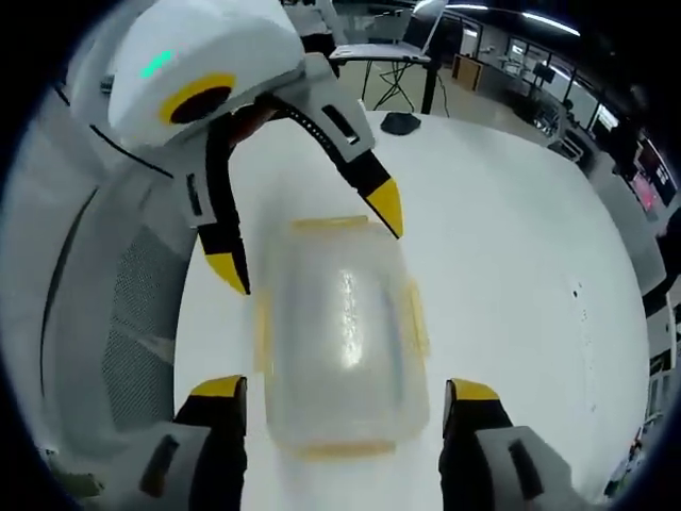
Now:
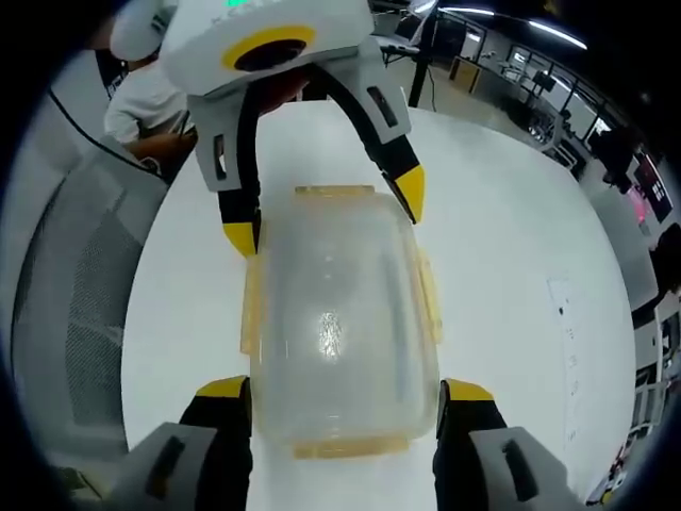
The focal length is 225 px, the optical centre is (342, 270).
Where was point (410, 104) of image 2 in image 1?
[420, 113]
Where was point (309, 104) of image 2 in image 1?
hidden
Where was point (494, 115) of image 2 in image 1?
[498, 111]
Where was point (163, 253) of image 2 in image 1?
hidden
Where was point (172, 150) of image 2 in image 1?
hidden
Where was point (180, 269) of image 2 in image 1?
hidden
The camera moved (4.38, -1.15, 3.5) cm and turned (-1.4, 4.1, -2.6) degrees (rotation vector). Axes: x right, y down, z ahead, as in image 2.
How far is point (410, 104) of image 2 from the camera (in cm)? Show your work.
In image 1: (420, 113)
Lens distortion: too large to triangulate
Estimated depth ≈ 60.2 cm
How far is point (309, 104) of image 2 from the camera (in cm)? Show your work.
In image 1: hidden, so can't triangulate
Estimated depth ≈ 38.4 cm
